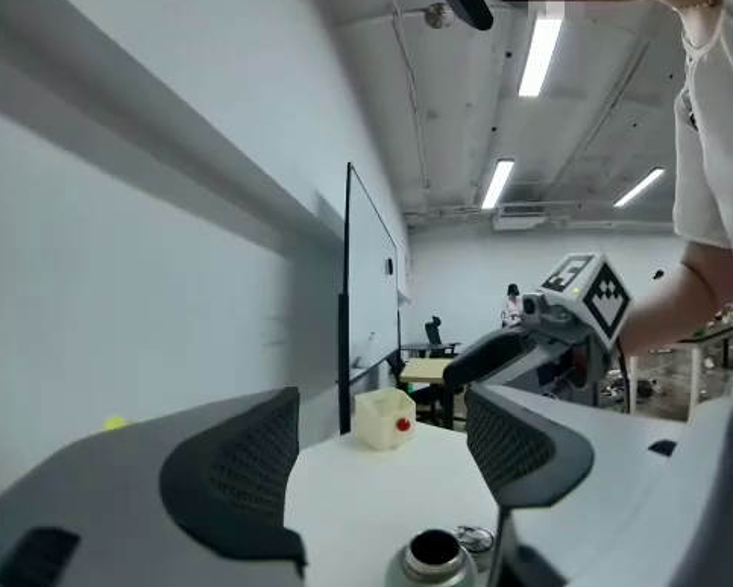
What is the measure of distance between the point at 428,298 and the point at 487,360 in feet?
15.92

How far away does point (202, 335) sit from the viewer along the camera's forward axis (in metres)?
0.61

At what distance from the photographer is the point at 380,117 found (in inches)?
85.22

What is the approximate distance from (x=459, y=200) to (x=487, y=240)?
123.8 cm

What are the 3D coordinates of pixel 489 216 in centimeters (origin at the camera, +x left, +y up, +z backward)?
(-282.6, 175.5, -463.5)

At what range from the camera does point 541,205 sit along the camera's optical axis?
3.63 m

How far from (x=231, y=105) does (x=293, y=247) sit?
66.9 cm

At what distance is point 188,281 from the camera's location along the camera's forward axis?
0.56m

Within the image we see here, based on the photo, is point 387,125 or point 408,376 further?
point 387,125

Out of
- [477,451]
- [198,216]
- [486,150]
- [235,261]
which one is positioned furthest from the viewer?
[486,150]

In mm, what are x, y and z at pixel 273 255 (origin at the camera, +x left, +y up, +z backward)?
(395, 157, -930)

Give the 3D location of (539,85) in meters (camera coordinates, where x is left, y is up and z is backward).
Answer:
(-1.456, 1.741, -1.163)

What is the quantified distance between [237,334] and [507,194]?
4.96m

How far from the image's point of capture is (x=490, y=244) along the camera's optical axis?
462.6 cm

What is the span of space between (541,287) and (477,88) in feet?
9.57

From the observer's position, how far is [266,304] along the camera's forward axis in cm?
89.3

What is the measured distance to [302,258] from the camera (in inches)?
44.82

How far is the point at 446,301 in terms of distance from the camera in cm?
479.5

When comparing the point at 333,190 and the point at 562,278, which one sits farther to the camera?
the point at 333,190

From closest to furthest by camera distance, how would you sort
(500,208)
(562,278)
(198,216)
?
(562,278)
(198,216)
(500,208)

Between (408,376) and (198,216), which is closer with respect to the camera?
(198,216)

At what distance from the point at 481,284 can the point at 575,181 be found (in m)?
2.85

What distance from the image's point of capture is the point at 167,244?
49.5cm
